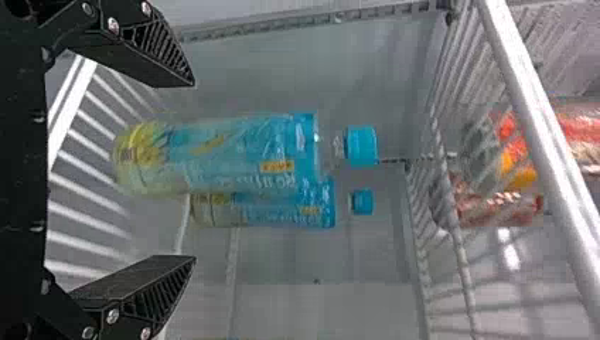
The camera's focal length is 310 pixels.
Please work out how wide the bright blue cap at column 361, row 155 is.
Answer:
I'd estimate 2.3 centimetres.
